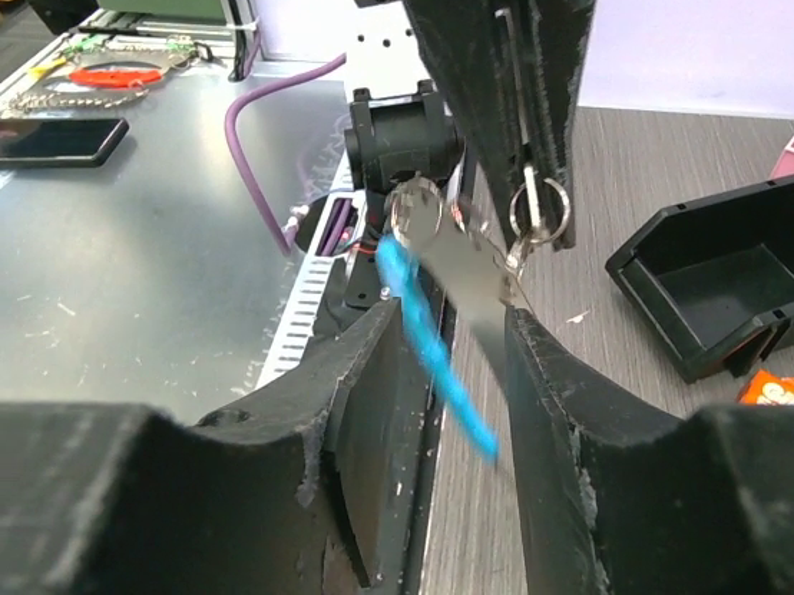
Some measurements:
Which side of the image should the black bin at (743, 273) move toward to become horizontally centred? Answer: left
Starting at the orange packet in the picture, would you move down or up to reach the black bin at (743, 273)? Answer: up
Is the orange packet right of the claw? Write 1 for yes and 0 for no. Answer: 1
